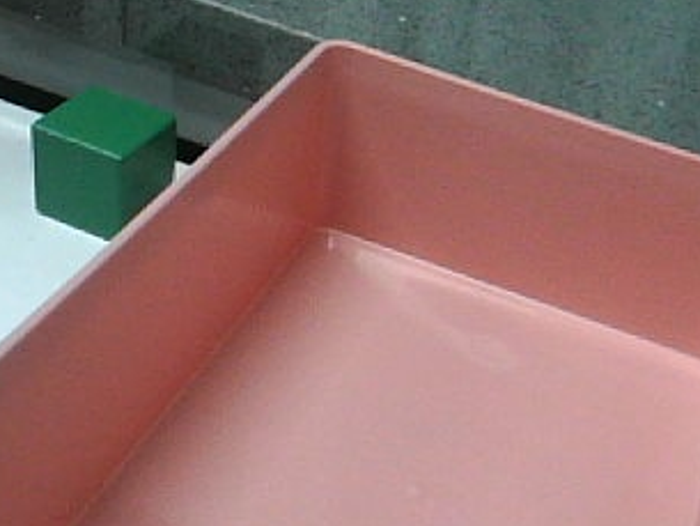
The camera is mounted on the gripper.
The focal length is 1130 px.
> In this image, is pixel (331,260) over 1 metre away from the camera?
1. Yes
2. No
2.
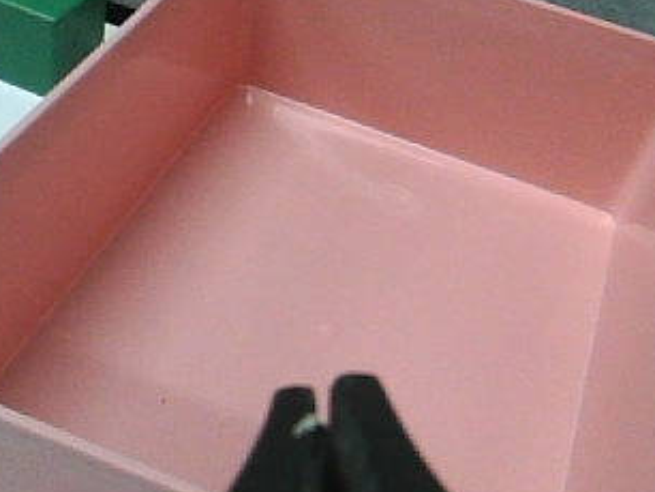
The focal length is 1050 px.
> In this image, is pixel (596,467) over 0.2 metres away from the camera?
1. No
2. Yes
2.
